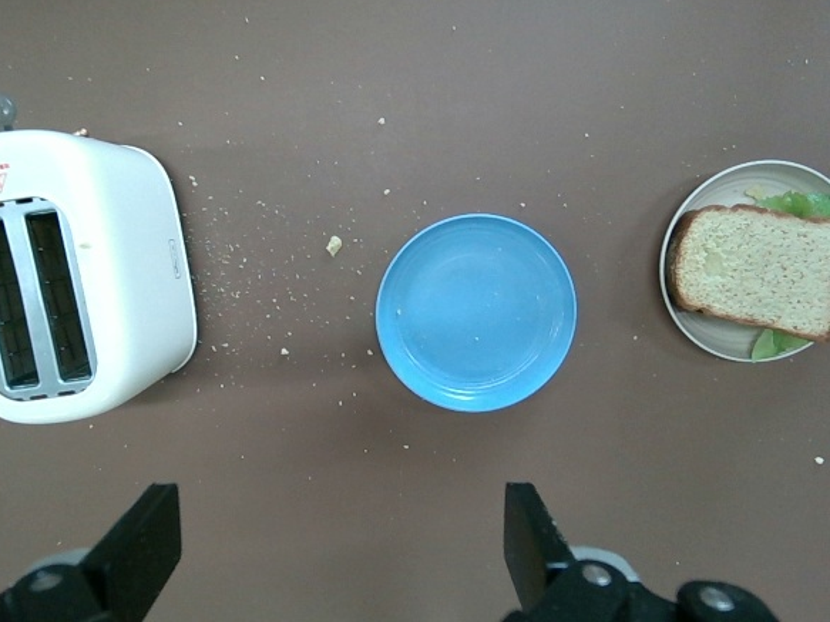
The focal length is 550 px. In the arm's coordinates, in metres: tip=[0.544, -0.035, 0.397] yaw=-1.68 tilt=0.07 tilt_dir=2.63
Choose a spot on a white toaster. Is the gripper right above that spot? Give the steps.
White toaster: at (56, 227)
Spot straight below the gripper: (379, 290)
Gap right in the image ≈ -0.245 m
Gap up in the image ≈ 0.074 m
Image right, in the arm's axes = (cos(yaw), sin(yaw)) = (cos(-1.68), sin(-1.68)) = (-0.109, -0.994)
Image up, in the arm's axes = (-sin(yaw), cos(yaw)) = (0.994, -0.109)
Move = gap right * image right + gap up * image up = -0.245 * (-0.109, -0.994) + 0.074 * (0.994, -0.109) = (0.100, 0.235) m
New position = tip + move = (0.544, -0.035) + (0.100, 0.235) = (0.644, 0.200) m
Distance to move = sqrt(0.100^2 + 0.235^2) = 0.255 m
Lined up (within 0.02 m)? 0.255 >= 0.02, so no
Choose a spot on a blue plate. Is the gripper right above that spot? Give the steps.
Blue plate: at (477, 298)
Spot straight below the gripper: (379, 290)
Gap right in the image ≈ 0.099 m
Gap up in the image ≈ -0.011 m
Image right, in the arm's axes = (cos(yaw), sin(yaw)) = (cos(-1.68), sin(-1.68)) = (-0.109, -0.994)
Image up, in the arm's axes = (-sin(yaw), cos(yaw)) = (0.994, -0.109)
Move = gap right * image right + gap up * image up = 0.099 * (-0.109, -0.994) + (-0.011) * (0.994, -0.109) = (-0.022, -0.097) m
New position = tip + move = (0.544, -0.035) + (-0.022, -0.097) = (0.522, -0.132) m
Distance to move = sqrt((-0.022)^2 + (-0.097)^2) = 0.099 m
Lined up (within 0.02 m)? 0.099 >= 0.02, so no
